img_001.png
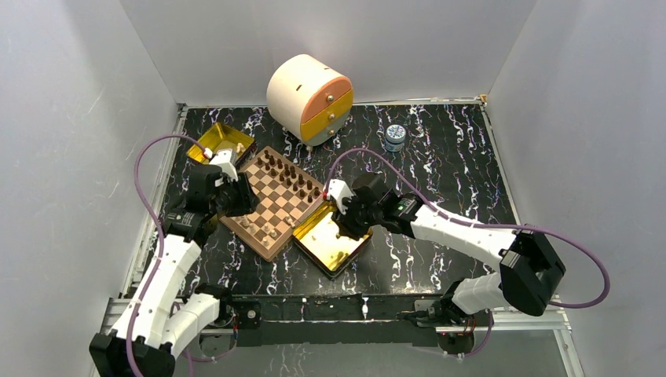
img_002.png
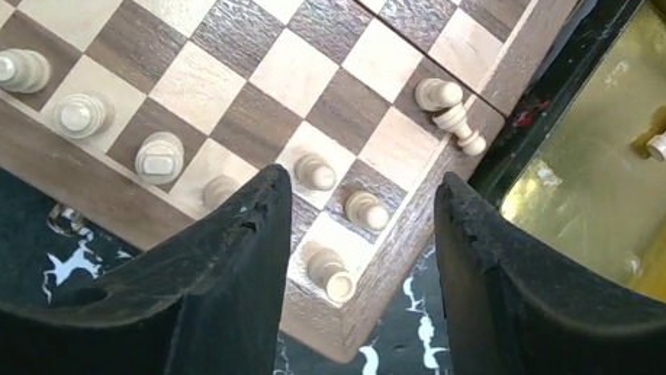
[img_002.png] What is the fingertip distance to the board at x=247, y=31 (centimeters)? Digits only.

15

